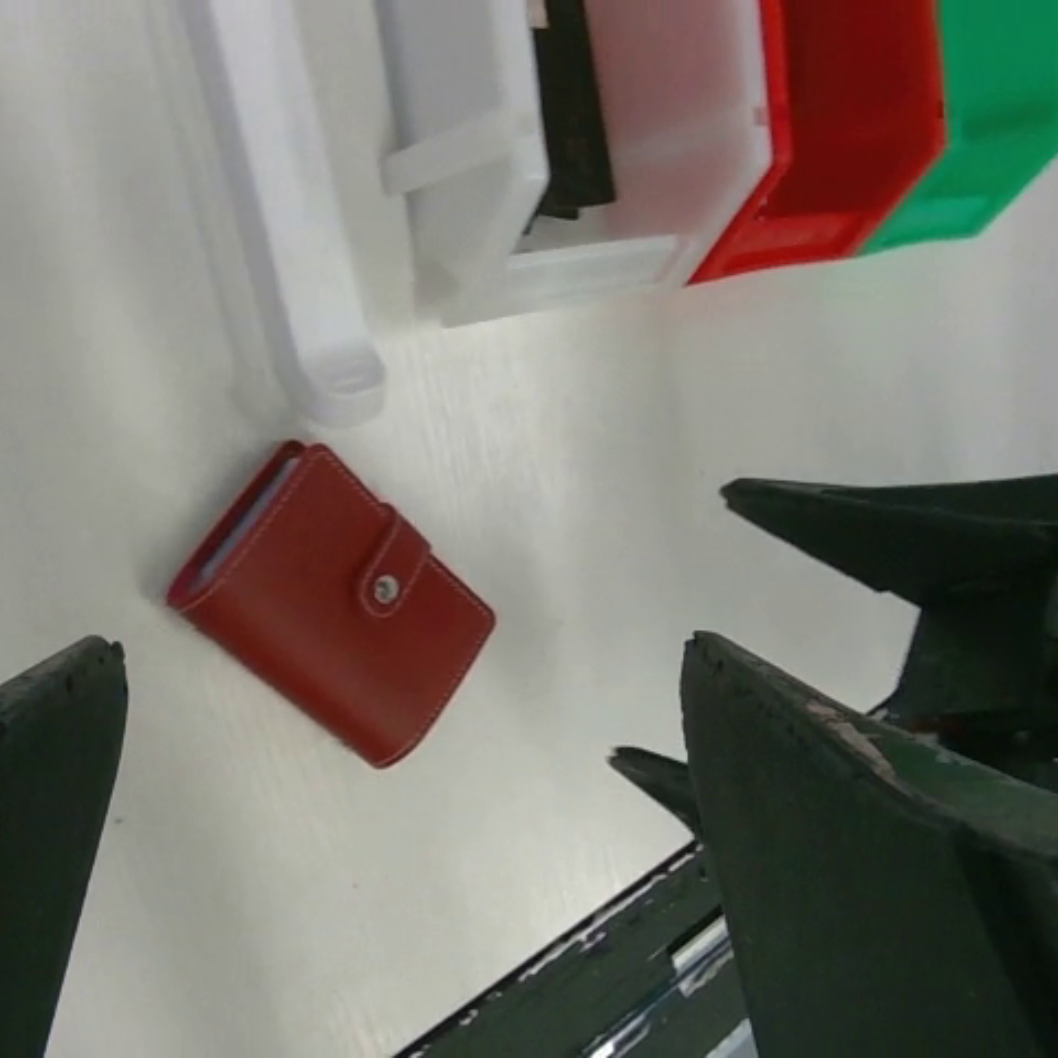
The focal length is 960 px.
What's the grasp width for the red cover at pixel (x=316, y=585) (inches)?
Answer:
~2.8 inches
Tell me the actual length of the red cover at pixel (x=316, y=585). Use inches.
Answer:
~4.2 inches
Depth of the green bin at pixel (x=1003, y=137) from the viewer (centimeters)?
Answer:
~48.8 centimeters
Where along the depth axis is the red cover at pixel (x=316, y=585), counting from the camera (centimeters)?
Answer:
~31.8 centimeters
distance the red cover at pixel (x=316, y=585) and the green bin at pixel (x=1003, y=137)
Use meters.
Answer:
~0.438 meters
